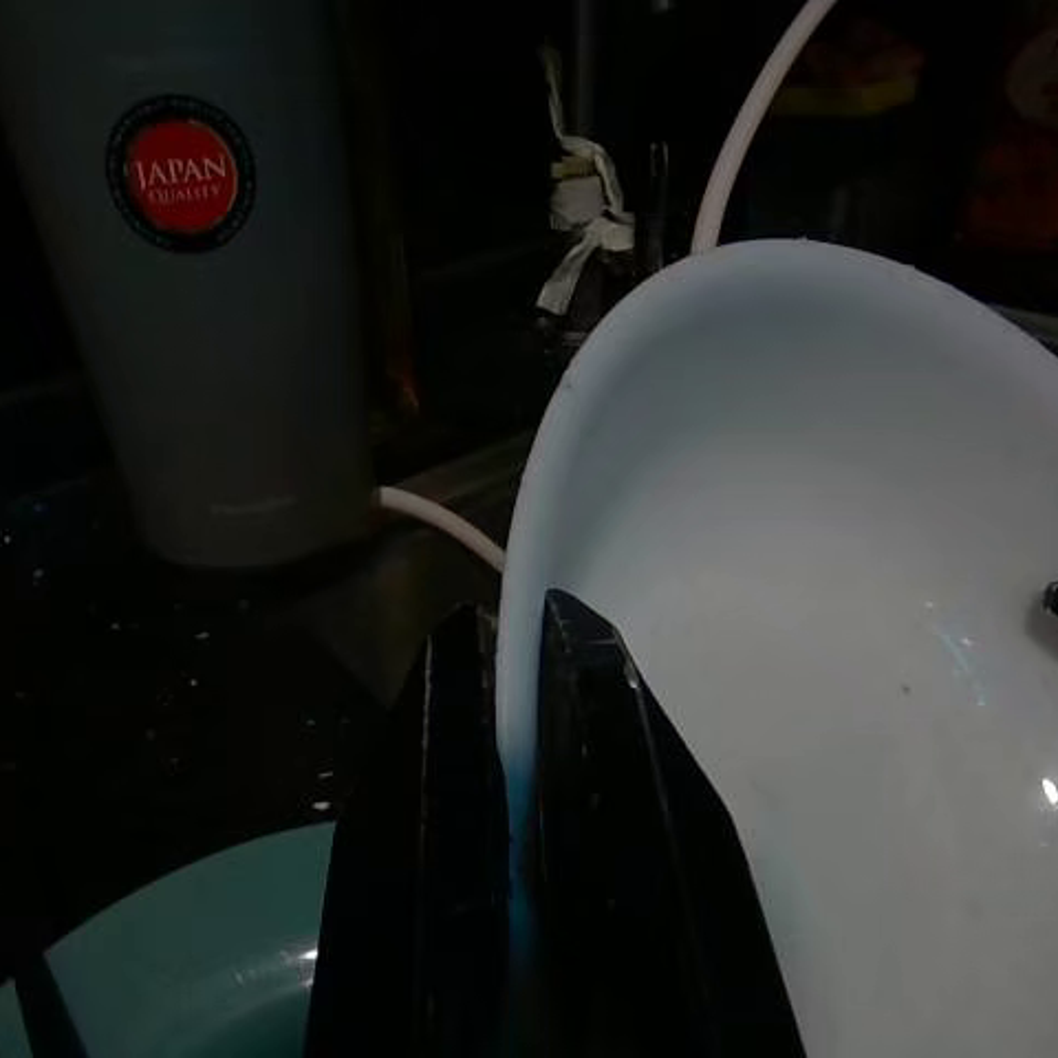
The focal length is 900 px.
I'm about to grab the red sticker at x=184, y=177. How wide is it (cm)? 4.5 cm, roughly.
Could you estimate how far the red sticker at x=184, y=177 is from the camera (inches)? Approximately 11.5 in.
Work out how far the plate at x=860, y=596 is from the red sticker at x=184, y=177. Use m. I get 0.244 m.
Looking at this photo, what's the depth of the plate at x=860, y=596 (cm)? About 15.0 cm.
